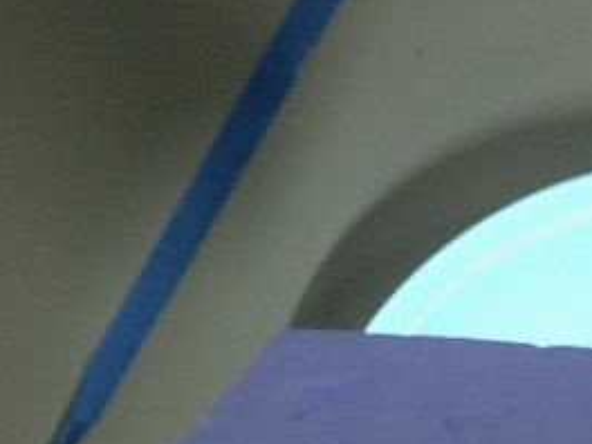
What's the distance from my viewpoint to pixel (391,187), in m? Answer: 0.259 meters from the camera.
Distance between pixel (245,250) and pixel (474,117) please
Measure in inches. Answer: I get 2.6 inches.
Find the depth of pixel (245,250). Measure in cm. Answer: Around 26.3 centimeters.
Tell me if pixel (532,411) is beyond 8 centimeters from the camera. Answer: yes
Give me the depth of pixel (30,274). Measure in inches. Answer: Close to 10.5 inches.
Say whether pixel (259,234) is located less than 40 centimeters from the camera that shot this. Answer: yes
